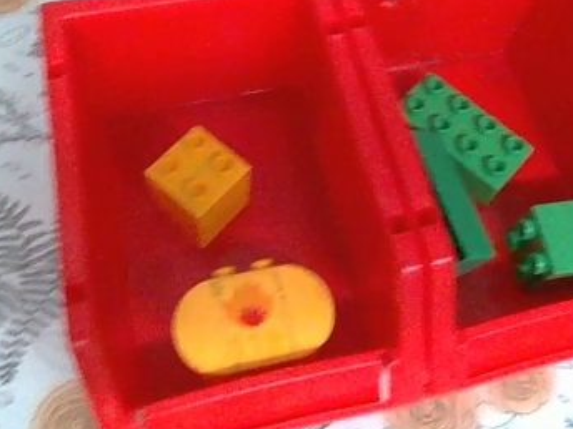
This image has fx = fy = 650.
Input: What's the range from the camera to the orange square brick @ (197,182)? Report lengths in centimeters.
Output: Around 26.8 centimeters.
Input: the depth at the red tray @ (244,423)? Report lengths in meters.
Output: Maybe 0.243 meters.
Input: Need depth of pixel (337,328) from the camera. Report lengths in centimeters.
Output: The depth is 28.7 centimeters.
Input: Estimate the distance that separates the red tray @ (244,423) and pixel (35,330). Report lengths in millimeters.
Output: Straight line: 107 millimeters.
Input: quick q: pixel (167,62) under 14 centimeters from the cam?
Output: no
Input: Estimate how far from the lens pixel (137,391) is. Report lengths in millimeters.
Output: 260 millimeters, roughly.
